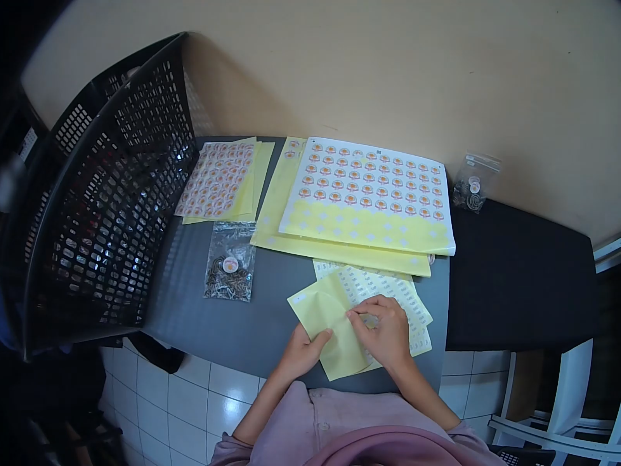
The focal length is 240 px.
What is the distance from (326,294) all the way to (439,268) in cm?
22.4

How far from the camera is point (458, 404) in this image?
3.102ft

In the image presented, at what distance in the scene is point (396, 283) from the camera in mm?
393

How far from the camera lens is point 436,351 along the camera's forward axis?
336 mm

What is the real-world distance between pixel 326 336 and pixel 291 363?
0.067m

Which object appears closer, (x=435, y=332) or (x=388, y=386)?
(x=388, y=386)

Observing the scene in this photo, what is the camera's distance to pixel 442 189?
1.497 feet

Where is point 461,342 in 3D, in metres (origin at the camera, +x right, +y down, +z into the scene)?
(0.406, 0.300, 0.510)

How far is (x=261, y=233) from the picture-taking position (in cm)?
44.0

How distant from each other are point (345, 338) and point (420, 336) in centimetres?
13.3

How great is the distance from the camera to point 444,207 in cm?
43.8

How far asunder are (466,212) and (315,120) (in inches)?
16.68

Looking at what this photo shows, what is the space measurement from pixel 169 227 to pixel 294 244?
29.2 cm

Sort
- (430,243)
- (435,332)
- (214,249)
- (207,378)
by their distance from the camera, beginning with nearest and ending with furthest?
(435,332)
(430,243)
(214,249)
(207,378)

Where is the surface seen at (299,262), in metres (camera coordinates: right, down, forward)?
(-0.019, 0.052, 0.419)

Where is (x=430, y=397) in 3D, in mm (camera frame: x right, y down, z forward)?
(165, 238, 251)

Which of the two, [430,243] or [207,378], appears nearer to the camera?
[430,243]

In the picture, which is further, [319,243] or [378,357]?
[319,243]

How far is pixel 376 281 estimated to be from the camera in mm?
397

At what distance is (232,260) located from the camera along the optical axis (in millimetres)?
419

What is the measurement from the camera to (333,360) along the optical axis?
0.342m

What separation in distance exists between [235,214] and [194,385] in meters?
1.288

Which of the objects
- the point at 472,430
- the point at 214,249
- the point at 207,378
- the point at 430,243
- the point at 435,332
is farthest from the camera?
the point at 207,378
